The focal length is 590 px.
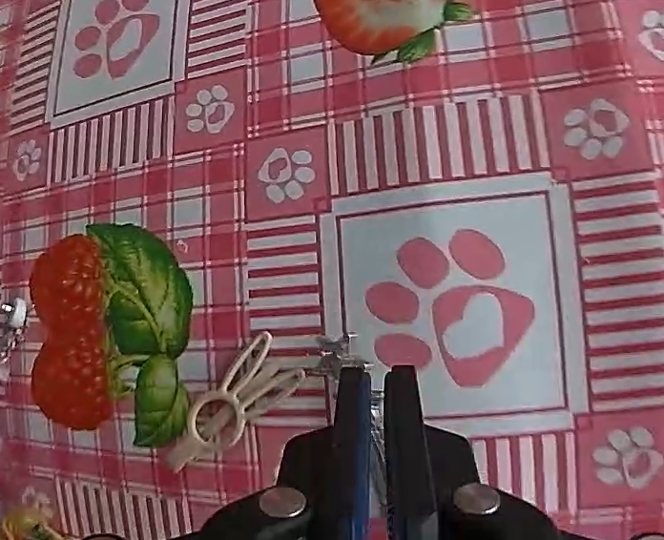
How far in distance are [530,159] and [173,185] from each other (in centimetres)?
12.1

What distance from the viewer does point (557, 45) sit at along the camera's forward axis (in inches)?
6.28

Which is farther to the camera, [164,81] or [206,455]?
[164,81]

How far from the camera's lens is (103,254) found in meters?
0.210

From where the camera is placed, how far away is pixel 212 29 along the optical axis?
20.4 centimetres

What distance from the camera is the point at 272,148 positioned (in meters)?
0.190

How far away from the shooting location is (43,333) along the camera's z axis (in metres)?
0.218

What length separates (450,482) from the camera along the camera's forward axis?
3.29 inches

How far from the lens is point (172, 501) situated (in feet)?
0.627

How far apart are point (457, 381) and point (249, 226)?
82 millimetres

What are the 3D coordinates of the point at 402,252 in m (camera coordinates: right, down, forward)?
(0.020, -0.005, 0.171)

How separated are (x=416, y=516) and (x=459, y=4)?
0.155m

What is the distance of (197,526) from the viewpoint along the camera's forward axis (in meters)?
0.187

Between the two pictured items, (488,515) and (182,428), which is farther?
(182,428)

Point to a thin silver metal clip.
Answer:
(337, 351)

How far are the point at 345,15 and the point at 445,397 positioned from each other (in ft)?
0.416

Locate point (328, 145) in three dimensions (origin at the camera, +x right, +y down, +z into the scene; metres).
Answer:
(-0.001, -0.039, 0.183)

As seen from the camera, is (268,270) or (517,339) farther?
(268,270)
